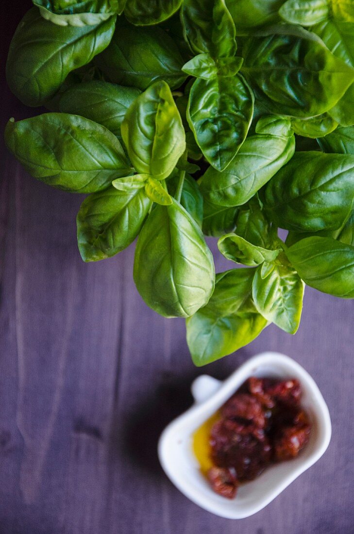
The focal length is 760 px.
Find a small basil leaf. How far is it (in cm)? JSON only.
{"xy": [66, 151], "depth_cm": 31.2}
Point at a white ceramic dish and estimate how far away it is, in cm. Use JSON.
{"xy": [208, 405], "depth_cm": 46.0}
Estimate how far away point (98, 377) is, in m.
0.473
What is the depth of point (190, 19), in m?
0.301
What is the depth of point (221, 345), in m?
0.390
